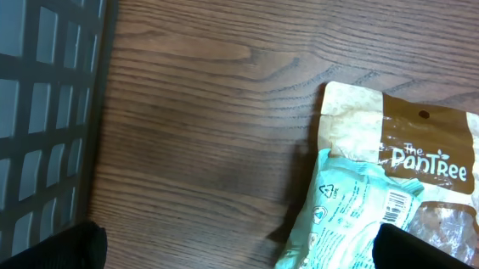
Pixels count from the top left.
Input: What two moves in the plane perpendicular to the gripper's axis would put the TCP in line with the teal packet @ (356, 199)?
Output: right: 81 mm / down: 42 mm
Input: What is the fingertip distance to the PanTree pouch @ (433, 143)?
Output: about 178 mm
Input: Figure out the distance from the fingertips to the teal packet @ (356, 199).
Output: about 117 mm
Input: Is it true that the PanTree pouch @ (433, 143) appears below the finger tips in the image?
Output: no
